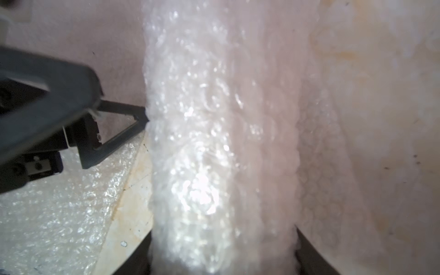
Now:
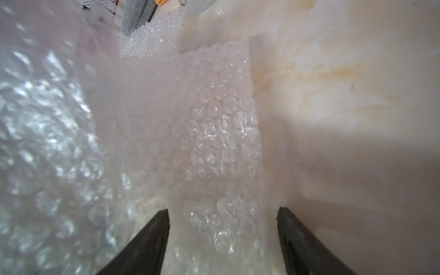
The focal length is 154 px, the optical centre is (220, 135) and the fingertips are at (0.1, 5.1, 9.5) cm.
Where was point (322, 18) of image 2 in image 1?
[338, 16]
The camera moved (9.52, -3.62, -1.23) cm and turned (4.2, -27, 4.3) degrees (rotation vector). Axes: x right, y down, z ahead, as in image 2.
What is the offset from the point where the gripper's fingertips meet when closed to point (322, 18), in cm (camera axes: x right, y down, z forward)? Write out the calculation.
In image 1: (338, 16)
Lens distortion: small
With the camera's turn undone = (338, 16) rotated by (-4.2, 27, -4.3) degrees = (496, -62)
Disparity in x = 496 - 322 = 174 px
Pixels from centre = 496 - 220 = 276 px
Depth = (focal length · move right - pixels from centre · move ahead) / disparity = (154 · 9.52 - 276 · (-1.23)) / 174 = (1466.08 - (-339.48)) / 174 = 1805.56 / 174 = 10.4 cm
Right of the camera ≈ 6.9 cm
Down from the camera ≈ -7.4 cm
From the fingertips = (right, down, depth) - fingertips = (6.9, -7.4, 10.4) - (0.1, 5.1, 9.5) = (6.8, -12.5, 0.9) cm
If I closed now, would that point be between the fingertips? no
